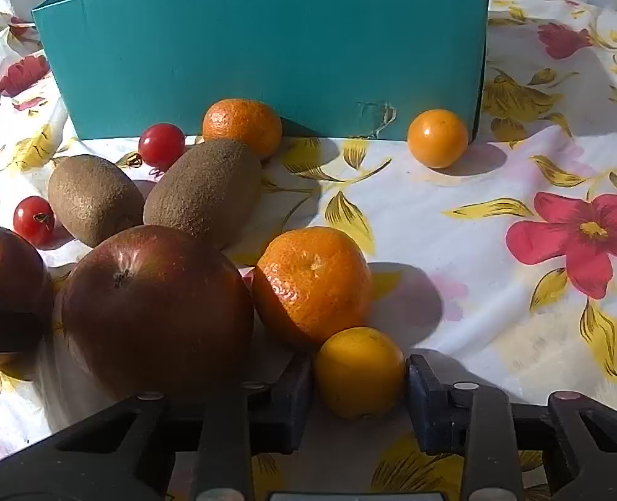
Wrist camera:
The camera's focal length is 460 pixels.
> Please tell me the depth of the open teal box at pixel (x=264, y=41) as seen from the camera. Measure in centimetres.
roughly 23.0 centimetres
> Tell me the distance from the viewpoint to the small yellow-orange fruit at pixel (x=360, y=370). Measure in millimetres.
roughly 126 millimetres
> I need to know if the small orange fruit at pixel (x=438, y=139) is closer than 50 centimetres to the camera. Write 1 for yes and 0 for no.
1
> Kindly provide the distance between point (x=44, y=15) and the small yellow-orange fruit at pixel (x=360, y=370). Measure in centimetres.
roughly 28.8 centimetres
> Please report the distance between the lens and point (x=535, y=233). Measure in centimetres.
roughly 20.3 centimetres
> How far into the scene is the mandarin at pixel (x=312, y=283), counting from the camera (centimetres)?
roughly 15.9 centimetres
